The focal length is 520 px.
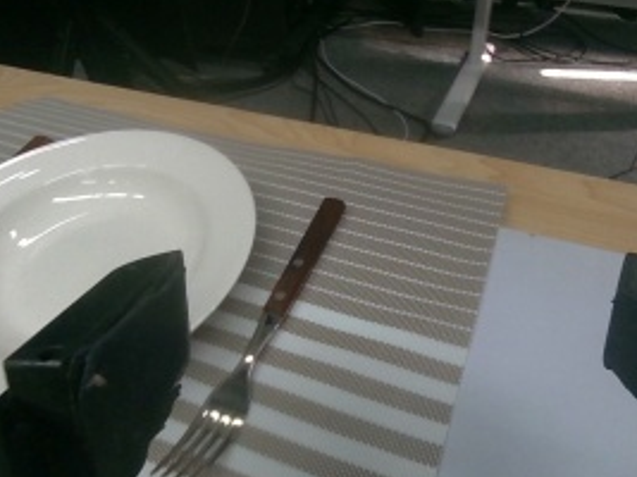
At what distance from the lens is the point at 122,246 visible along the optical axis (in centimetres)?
34.3

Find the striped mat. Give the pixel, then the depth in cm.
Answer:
(390, 254), 33.1 cm

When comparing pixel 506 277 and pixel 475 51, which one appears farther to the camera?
pixel 475 51

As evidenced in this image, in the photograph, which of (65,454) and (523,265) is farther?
(523,265)

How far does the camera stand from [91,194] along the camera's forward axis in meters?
0.369

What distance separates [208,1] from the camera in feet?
4.800

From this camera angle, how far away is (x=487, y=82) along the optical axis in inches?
62.68

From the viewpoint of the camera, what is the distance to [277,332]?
29.6cm

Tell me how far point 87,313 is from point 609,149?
1.525 m

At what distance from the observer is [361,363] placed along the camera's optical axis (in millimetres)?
277

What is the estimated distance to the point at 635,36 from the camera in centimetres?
170.5

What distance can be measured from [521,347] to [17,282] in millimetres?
304

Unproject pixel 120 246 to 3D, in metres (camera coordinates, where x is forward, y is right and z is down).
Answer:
(0.343, -0.128, 0.006)

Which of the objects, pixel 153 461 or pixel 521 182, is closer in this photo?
pixel 153 461

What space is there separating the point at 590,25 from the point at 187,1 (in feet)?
4.452

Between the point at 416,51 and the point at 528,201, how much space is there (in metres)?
1.534

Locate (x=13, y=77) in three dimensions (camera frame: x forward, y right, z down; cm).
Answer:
(56.5, -32.1, -17.0)

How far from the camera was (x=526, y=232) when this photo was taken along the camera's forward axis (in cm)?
33.4
